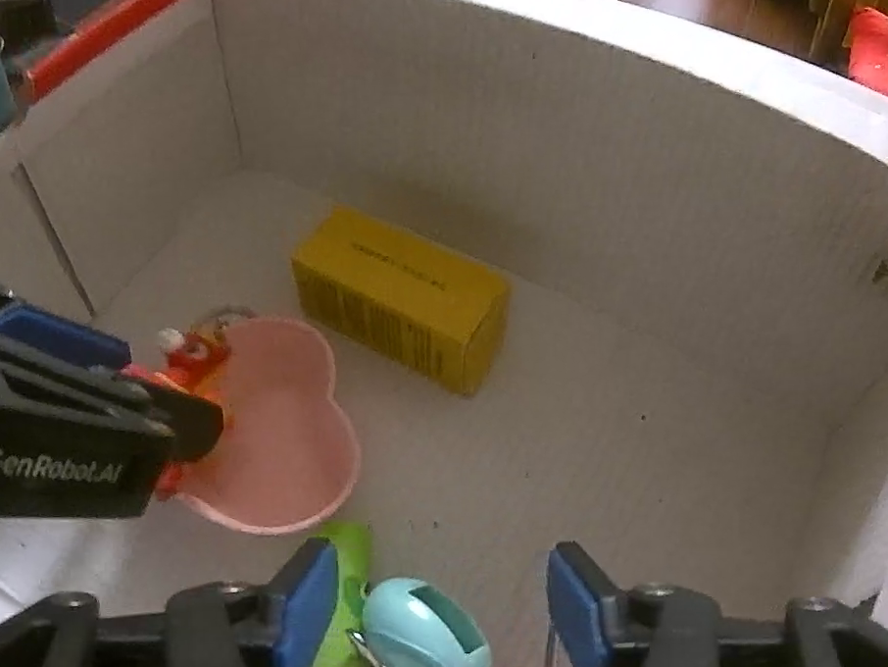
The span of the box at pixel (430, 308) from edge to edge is 1.7 inches.
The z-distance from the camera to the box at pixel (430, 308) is 9.2 inches.
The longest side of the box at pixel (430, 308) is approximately 3.0 inches.
